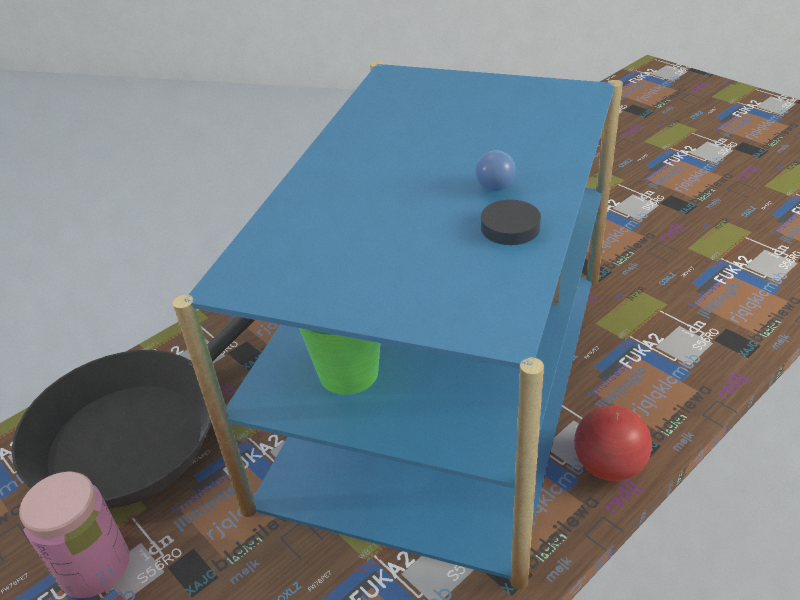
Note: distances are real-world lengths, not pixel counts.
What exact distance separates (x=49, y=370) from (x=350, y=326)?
1893 millimetres

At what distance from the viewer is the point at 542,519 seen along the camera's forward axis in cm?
86.5

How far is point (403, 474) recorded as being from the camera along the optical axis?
36.04 inches

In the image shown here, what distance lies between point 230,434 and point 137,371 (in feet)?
0.996

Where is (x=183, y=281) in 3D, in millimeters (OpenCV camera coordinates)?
(-695, -59, 2558)

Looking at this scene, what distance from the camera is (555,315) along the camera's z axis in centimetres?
87.9

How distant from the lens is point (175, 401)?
1.030 meters

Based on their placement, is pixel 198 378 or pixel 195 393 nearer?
pixel 198 378

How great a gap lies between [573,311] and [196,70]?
303.7 centimetres

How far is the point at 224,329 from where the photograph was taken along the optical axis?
1.053 meters

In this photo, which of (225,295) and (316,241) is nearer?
(225,295)

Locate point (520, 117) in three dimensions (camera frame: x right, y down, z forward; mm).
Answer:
(138, -210, 915)

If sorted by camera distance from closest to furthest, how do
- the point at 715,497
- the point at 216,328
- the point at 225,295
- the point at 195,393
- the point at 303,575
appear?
the point at 225,295 → the point at 303,575 → the point at 195,393 → the point at 216,328 → the point at 715,497

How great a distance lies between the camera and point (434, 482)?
2.966 feet

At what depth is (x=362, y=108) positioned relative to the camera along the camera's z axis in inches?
37.72

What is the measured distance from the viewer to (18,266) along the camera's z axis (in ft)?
8.794

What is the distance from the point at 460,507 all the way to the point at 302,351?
244mm
